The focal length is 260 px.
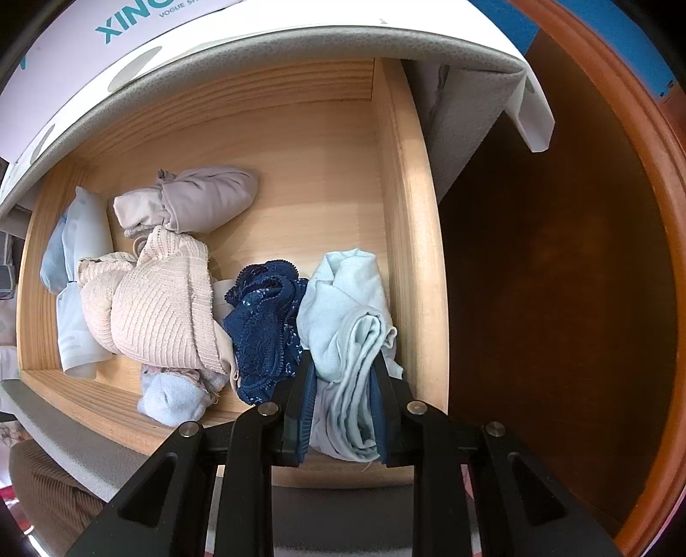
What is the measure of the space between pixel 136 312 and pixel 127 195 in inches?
3.88

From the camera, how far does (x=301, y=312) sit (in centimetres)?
13.0

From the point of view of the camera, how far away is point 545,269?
17.8 centimetres

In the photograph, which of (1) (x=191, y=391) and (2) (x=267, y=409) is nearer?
(2) (x=267, y=409)

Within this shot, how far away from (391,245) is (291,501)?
157mm

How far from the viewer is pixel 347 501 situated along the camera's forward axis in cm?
9.8

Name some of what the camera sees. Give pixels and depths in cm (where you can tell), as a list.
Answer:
- navy lace garment [261, 317]
- taupe roll [201, 201]: 14.7 cm
- wooden drawer [403, 214]: 12.5 cm
- pale blue folded garment [343, 309]: 12.2 cm

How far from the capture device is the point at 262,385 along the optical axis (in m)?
0.13

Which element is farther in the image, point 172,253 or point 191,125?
point 191,125

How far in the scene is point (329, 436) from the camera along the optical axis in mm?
104

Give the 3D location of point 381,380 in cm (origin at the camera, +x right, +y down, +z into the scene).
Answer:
(1.5, 3.3, 9.5)

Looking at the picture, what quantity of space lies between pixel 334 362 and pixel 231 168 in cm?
16.4

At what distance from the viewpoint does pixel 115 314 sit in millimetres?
114

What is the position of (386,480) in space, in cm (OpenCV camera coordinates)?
(2.3, 9.6, 10.8)

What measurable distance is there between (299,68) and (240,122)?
0.261 ft

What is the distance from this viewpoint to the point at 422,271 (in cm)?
11.1

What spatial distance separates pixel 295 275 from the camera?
14.8 centimetres

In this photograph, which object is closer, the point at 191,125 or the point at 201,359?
the point at 201,359
